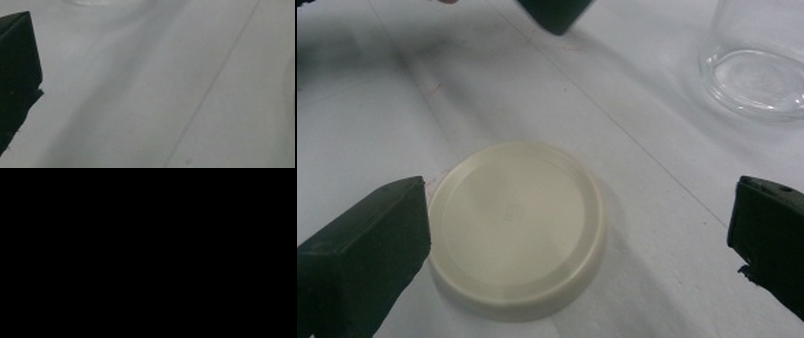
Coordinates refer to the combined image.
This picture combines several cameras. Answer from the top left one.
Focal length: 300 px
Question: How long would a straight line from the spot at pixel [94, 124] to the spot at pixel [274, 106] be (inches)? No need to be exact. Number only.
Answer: 4

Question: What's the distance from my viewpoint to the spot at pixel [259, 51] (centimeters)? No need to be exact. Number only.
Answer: 17

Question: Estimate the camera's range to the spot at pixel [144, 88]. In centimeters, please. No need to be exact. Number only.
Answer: 15

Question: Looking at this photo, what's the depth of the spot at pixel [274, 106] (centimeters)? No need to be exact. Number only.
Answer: 16

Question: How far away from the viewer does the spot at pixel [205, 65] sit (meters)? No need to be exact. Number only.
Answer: 0.16

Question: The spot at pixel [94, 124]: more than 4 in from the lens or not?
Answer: yep

